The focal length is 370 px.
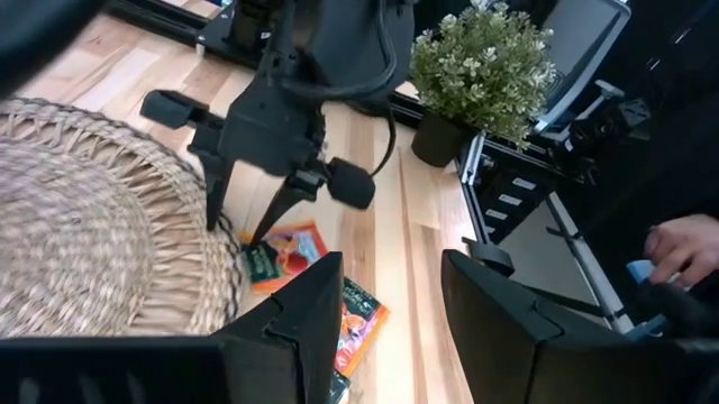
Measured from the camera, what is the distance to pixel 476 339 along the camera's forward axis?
0.081 metres

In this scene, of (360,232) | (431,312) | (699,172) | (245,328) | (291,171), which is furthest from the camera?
(699,172)

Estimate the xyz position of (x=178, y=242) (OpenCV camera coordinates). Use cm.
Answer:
(-15.1, 3.1, 29.8)

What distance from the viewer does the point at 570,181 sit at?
0.679 metres

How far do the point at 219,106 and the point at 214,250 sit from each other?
9.04 inches

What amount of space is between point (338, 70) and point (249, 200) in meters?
0.200

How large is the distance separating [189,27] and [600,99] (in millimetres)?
2193

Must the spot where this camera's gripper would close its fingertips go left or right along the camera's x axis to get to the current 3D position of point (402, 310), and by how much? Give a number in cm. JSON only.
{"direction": "right", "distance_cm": 2.9}

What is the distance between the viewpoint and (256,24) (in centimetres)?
51.3

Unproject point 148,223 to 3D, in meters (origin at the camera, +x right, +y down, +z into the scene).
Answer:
(-0.177, 0.015, 0.300)

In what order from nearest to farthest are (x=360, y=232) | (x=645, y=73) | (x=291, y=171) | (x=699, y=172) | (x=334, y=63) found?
(x=334, y=63) → (x=291, y=171) → (x=360, y=232) → (x=699, y=172) → (x=645, y=73)

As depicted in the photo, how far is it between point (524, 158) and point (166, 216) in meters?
0.574

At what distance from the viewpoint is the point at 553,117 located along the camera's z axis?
6.966ft

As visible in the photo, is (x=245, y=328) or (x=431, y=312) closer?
(x=245, y=328)

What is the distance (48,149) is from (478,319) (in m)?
0.386

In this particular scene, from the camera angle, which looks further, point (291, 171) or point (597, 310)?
point (597, 310)

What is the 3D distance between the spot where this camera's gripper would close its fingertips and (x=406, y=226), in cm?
32.5

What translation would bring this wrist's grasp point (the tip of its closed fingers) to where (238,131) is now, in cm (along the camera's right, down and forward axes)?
(-9.3, -6.9, 13.6)

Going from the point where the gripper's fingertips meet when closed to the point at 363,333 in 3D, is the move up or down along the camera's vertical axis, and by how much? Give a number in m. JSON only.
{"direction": "down", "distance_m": 0.090}

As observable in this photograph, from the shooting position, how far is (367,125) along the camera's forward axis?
1.857 ft

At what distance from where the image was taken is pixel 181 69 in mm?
483

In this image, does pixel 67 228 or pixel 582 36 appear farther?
pixel 582 36

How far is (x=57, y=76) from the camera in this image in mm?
384

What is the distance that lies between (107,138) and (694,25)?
259.7 cm

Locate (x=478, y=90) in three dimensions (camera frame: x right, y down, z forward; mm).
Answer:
(135, -134, 421)

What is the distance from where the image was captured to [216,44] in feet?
1.694

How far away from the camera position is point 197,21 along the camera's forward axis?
0.553 meters
